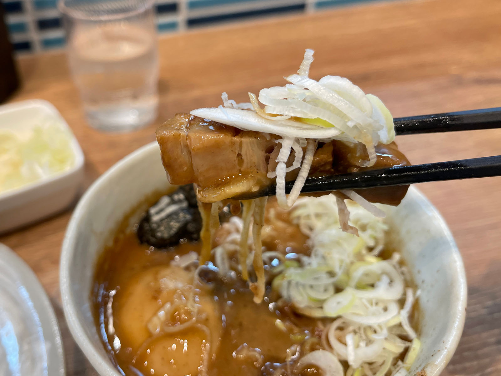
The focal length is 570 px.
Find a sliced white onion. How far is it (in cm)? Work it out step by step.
Location: (263, 124)
Edges: (190, 112), (337, 134)
Apparent span = √((337 − 190)² + (134 − 112)²) = 149 px
Actual span ≈ 5.0 cm
Depth = focal length × actual span ÷ apparent span = 570 × 5.0 ÷ 149 = 19.1 cm
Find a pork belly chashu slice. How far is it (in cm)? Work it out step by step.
Location: (252, 157)
Edges: (160, 151), (407, 165)
Apparent span = √((407 − 160)² + (165 − 151)²) = 247 px
Actual span ≈ 8.5 cm
Depth = focal length × actual span ÷ apparent span = 570 × 8.5 ÷ 247 = 19.6 cm
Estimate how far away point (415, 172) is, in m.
0.195
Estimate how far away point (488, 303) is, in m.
0.254
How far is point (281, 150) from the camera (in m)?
0.189
